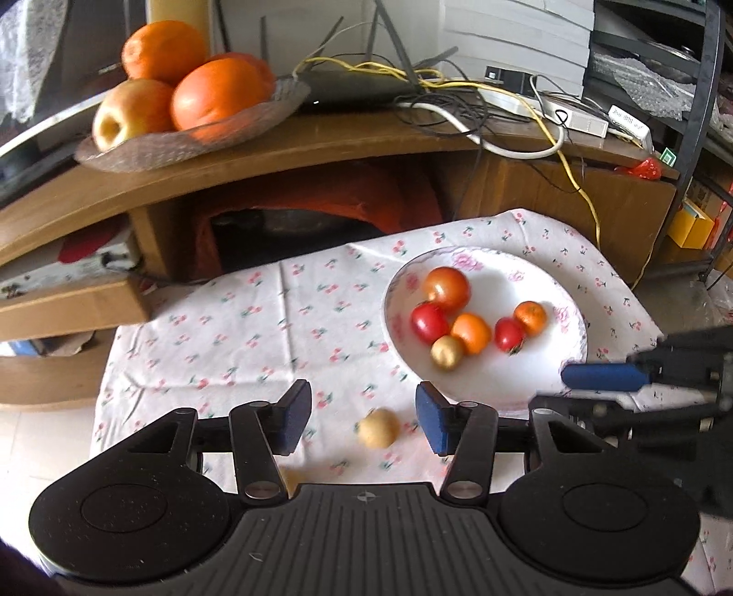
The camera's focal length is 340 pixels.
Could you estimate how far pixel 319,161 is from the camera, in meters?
Close to 0.286 meters.
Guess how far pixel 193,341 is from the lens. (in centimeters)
I'd estimate 29.2 centimeters.
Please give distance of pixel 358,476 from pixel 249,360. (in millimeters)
134 millimeters
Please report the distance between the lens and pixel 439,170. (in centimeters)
It's about 54.1 centimeters away.
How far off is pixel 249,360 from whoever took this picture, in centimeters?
Somewhere near 28.0 centimeters.
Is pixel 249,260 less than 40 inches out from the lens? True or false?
True
